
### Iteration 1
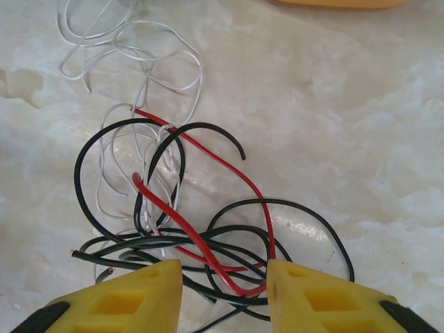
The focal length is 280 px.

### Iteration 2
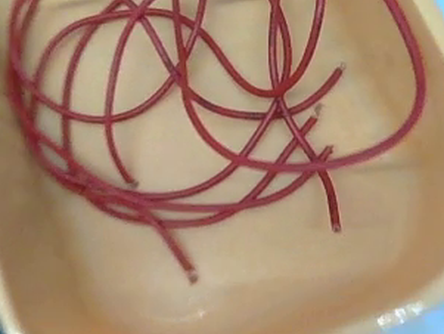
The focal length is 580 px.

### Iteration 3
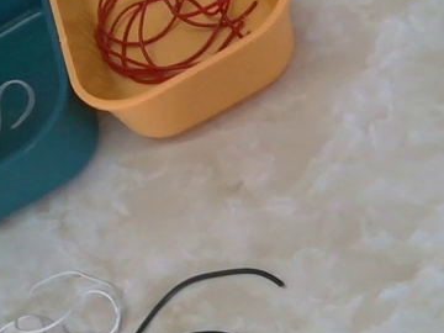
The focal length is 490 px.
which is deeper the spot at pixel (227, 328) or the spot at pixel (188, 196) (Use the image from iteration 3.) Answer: The spot at pixel (188, 196)
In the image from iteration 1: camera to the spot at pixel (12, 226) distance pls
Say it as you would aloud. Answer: Eight inches
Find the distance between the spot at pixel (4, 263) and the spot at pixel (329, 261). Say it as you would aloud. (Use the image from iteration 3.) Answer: Nine inches
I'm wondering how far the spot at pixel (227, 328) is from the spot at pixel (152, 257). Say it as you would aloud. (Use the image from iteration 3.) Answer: Three inches
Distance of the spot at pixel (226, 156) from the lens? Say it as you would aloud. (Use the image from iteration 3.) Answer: Thirteen inches
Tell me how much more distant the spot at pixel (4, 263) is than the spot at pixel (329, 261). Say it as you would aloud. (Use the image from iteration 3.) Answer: Three inches
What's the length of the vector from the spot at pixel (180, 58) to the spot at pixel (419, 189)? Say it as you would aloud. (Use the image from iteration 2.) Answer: Four inches
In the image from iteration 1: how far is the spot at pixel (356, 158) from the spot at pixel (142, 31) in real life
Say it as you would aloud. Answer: Seven inches
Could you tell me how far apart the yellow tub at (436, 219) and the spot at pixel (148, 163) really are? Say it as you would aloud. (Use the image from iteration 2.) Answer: Five inches
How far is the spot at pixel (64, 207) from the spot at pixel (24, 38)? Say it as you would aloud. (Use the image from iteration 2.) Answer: Three inches
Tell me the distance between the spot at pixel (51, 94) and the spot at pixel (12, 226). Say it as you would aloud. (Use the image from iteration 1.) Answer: Four inches
